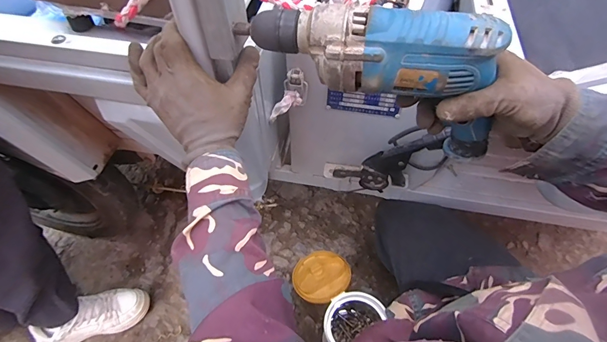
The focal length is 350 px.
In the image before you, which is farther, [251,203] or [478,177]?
[478,177]

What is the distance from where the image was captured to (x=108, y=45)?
0.418m

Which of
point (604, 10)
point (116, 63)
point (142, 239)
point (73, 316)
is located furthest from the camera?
point (142, 239)

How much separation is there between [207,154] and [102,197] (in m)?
0.479

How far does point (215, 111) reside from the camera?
14.99 inches

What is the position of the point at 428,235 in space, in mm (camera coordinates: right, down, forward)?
(242, 126, 687)

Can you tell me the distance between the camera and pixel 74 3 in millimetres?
444

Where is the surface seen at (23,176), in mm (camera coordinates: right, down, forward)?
(-561, 10, 709)

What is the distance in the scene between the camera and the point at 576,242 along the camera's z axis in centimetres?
91.7

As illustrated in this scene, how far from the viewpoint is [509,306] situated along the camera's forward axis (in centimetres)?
25.4

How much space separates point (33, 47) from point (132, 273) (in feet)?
2.048

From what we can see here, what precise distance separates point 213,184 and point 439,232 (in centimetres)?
48.1

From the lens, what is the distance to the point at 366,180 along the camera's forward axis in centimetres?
66.4

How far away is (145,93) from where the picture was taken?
39.8cm

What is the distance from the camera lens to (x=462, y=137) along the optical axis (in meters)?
0.397

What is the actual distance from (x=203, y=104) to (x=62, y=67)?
0.203 metres

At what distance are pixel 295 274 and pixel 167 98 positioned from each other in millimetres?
517

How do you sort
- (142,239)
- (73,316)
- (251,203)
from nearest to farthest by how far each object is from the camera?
1. (251,203)
2. (73,316)
3. (142,239)

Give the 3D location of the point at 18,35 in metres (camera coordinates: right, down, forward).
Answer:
(-0.359, -0.170, 0.445)

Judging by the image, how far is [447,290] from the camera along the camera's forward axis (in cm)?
54.8

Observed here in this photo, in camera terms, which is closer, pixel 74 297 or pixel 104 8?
pixel 104 8

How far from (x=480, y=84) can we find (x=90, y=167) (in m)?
0.639
